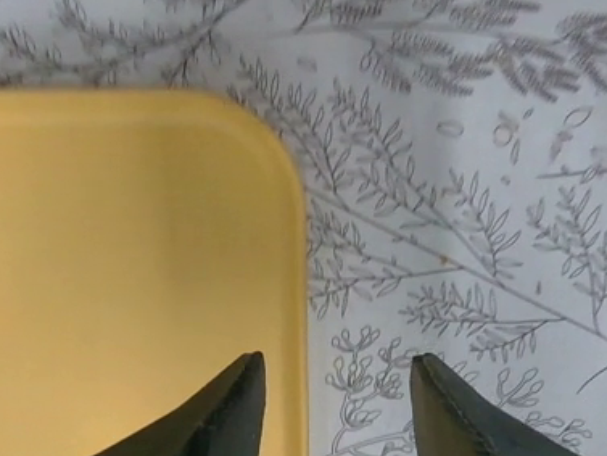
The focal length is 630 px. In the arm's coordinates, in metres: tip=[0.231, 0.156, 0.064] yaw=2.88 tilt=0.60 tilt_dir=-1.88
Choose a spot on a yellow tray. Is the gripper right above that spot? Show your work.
Yellow tray: at (50, 260)
Where the gripper would land: (334, 298)
Error right in the image ≈ -0.089 m
Error up in the image ≈ 0.016 m
Image right, in the arm's axes = (cos(yaw), sin(yaw)) = (cos(2.88), sin(2.88)) = (-0.966, 0.259)
Image up, in the arm's axes = (-sin(yaw), cos(yaw)) = (-0.259, -0.966)
Move = error right * image right + error up * image up = -0.089 * (-0.966, 0.259) + 0.016 * (-0.259, -0.966) = (0.082, -0.039) m
Goal = tip + move = (0.231, 0.156) + (0.082, -0.039) = (0.313, 0.117) m
Length of the move = sqrt(0.082^2 + (-0.039)^2) = 0.091 m
Lined up (within 0.02 m)? 0.091 >= 0.02, so no
